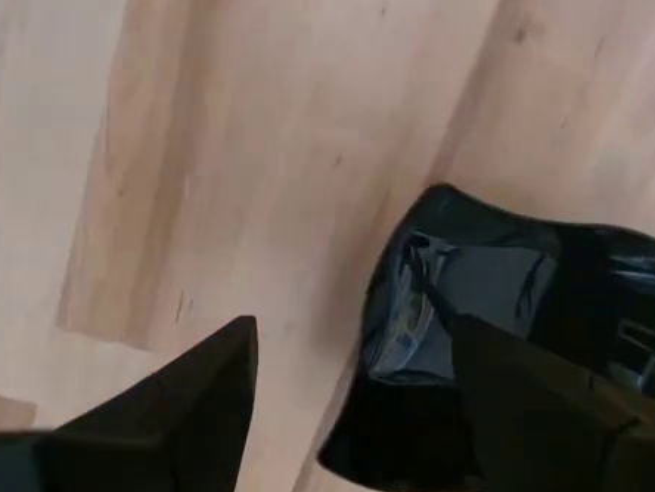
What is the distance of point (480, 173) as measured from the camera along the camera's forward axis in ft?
0.48

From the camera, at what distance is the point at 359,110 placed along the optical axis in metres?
0.14

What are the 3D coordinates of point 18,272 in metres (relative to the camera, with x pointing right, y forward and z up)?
(-0.090, 0.136, -0.008)

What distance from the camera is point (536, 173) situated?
0.15 m

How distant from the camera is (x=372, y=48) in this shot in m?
0.13

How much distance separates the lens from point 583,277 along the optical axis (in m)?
0.14

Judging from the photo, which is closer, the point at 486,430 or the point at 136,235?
the point at 486,430

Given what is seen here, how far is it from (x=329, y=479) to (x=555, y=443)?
0.12 meters

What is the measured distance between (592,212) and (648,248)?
0.02 m

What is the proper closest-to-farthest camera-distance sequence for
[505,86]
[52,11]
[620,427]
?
1. [620,427]
2. [52,11]
3. [505,86]

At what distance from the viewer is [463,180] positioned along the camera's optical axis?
0.481 ft

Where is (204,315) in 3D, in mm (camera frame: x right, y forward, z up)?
(-39, 148, -22)

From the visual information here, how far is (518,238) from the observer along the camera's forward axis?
141 millimetres

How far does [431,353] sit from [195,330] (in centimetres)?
7.3

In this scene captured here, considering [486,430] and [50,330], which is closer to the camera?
[486,430]

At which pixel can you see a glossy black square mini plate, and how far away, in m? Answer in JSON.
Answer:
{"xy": [583, 300], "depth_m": 0.146}

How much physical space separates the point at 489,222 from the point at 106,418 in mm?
115

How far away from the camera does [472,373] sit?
0.09 m
